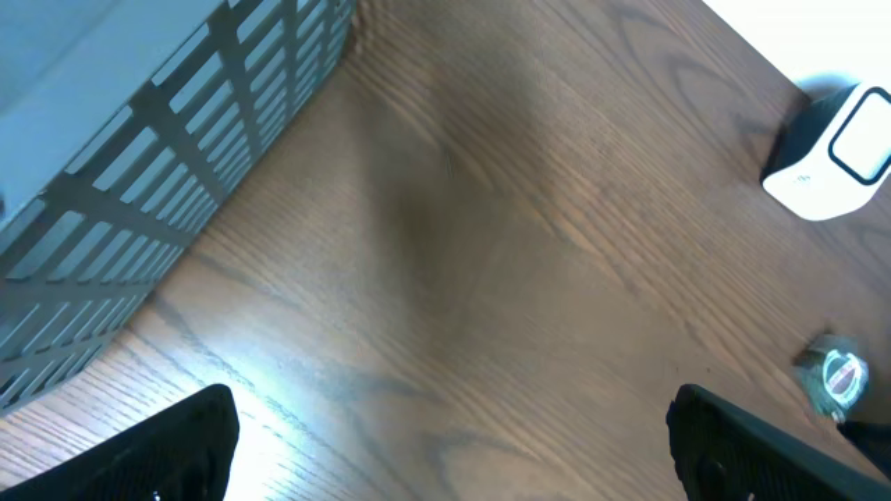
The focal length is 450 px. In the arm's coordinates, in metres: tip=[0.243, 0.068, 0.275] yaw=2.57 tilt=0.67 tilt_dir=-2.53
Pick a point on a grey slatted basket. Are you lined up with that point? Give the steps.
Grey slatted basket: at (93, 241)
Where the gripper would land if lowered vertically: (344, 344)
Gap right in the image ≈ -0.115 m
Gap up in the image ≈ 0.050 m
Image right, in the arm's axes = (cos(yaw), sin(yaw)) = (cos(2.57), sin(2.57)) = (-0.841, 0.541)
Image up, in the arm's axes = (-sin(yaw), cos(yaw)) = (-0.541, -0.841)
Move = gap right · image right + gap up · image up = -0.115 · (-0.841, 0.541) + 0.050 · (-0.541, -0.841) = (0.070, -0.104) m
Goal = tip + move = (0.243, 0.068) + (0.070, -0.104) = (0.313, -0.036) m
Length of the move = √(0.070² + (-0.104)²) = 0.125 m
Lined up (within 0.02 m)? 0.125 ≥ 0.02, so no
